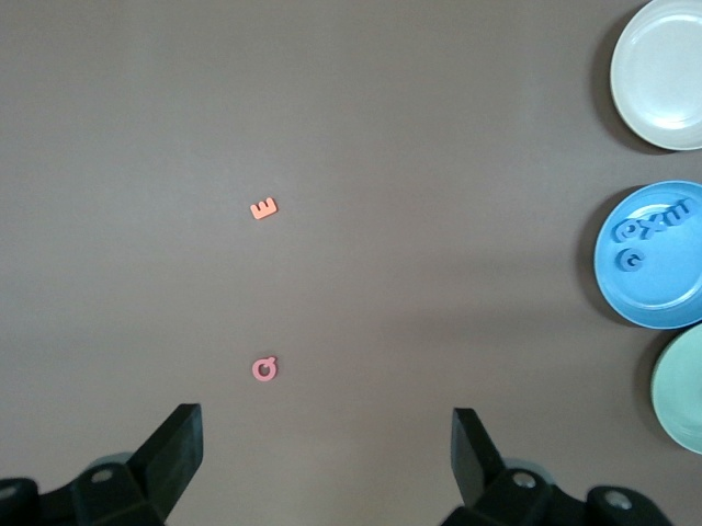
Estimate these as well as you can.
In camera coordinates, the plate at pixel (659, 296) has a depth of 58.3 cm.
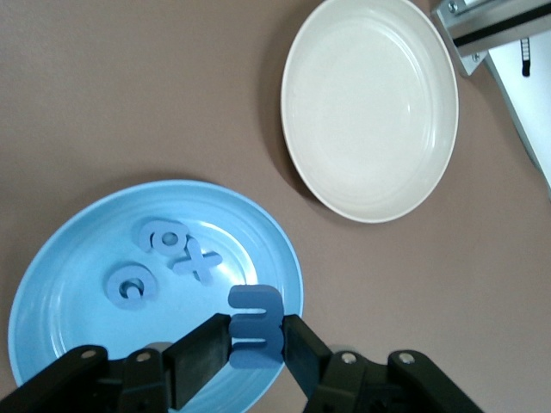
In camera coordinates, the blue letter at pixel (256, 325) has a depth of 13.8 cm.
